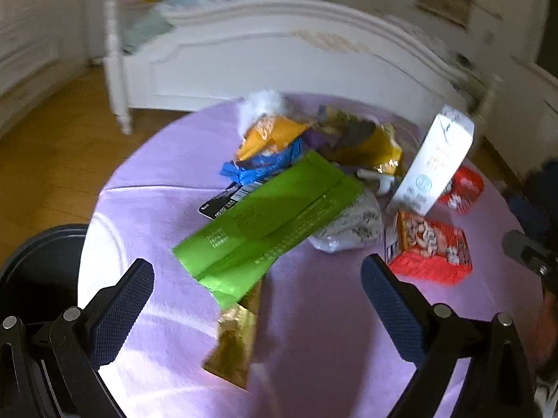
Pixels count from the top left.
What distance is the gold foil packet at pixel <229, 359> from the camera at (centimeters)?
about 13.2 centimeters
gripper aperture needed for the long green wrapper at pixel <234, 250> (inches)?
about 2.2 inches
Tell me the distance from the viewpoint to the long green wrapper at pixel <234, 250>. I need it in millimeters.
about 180 millimeters
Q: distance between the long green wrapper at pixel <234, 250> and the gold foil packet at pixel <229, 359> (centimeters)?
about 7.8 centimeters
